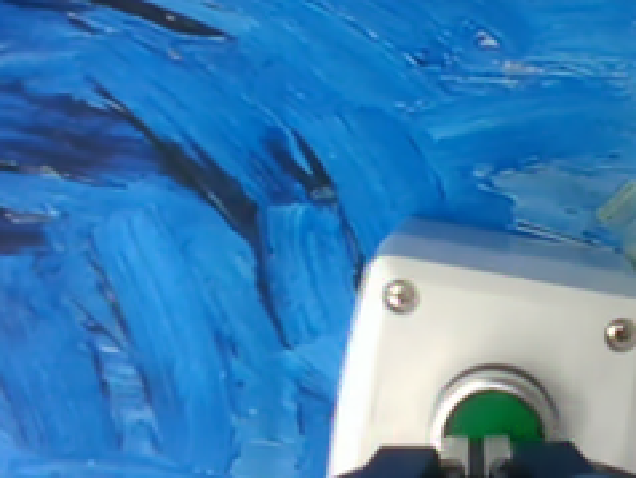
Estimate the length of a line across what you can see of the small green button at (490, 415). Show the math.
Physical size: about 2.0 cm
Edges: (453, 413), (539, 418)
Size in the image = sqrt((539 - 453)^2 + (418 - 413)^2) = 86 px
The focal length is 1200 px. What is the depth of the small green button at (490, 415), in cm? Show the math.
Distance from the camera = focal length * physical size / size in the image = 1200 * 2.0 / 86 = 27.9 cm
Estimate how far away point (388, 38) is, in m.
0.350
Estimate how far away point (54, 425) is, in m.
0.360
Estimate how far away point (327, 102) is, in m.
0.351
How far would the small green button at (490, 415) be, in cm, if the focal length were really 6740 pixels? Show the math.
Distance from the camera = focal length * physical size / size in the image = 6740 * 2.0 / 86 = 156.7 cm
